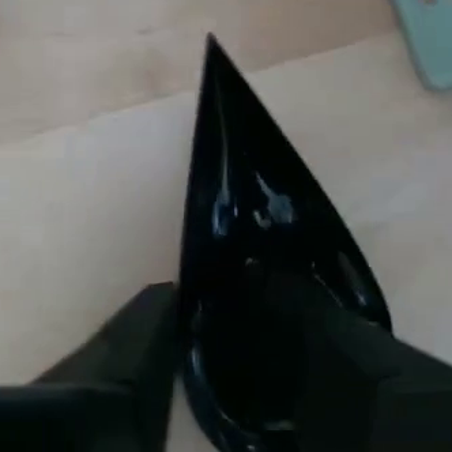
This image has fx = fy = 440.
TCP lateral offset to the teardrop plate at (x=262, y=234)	right 0.9 cm
